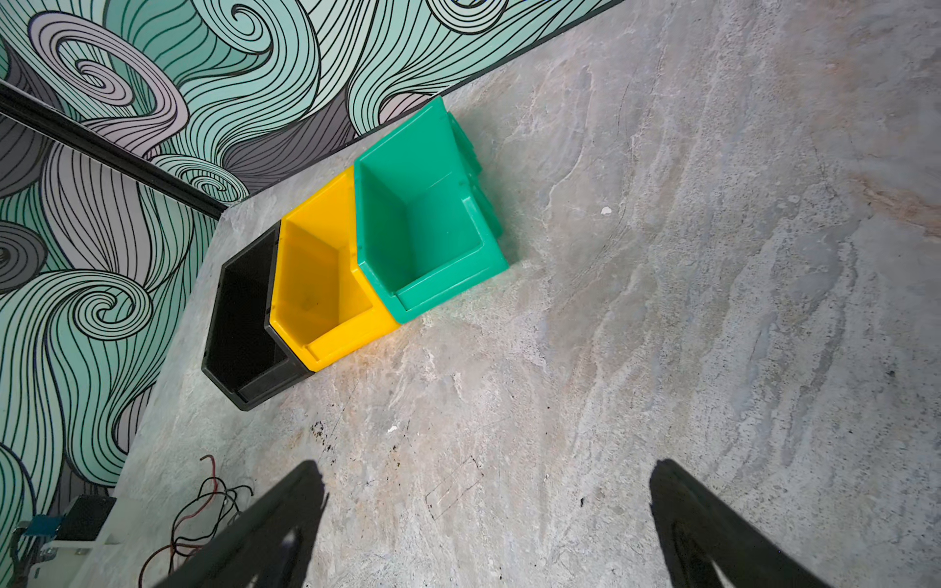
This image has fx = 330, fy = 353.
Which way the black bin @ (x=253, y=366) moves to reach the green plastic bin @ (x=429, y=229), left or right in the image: right.
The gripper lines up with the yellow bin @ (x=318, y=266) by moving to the left.
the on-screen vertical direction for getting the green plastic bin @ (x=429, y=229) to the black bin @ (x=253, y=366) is down
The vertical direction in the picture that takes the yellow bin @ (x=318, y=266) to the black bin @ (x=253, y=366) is down.
